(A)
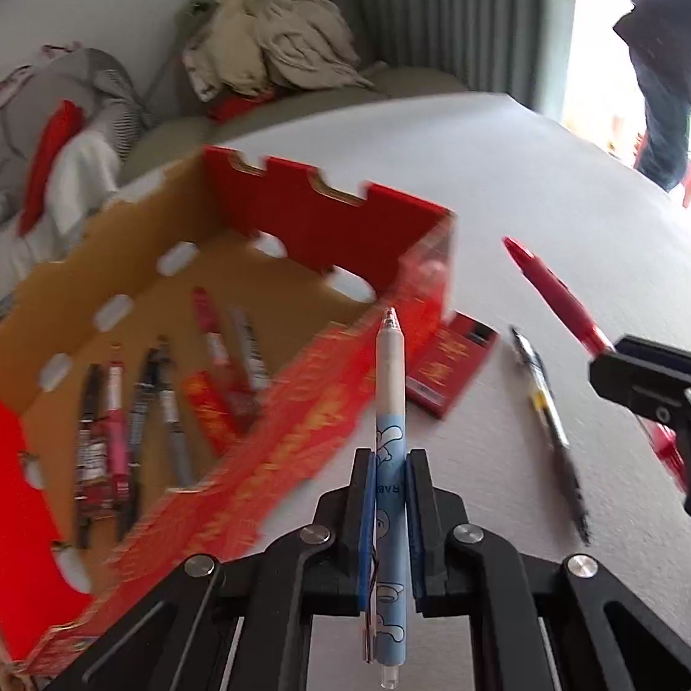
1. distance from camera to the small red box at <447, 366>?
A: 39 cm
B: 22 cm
B
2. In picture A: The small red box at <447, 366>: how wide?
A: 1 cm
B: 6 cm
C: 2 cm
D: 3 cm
D
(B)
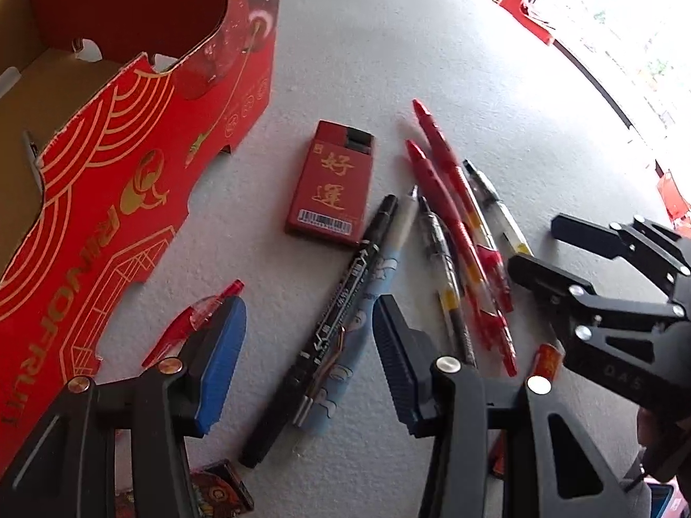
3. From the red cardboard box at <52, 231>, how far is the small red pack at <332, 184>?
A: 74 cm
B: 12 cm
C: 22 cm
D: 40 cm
B
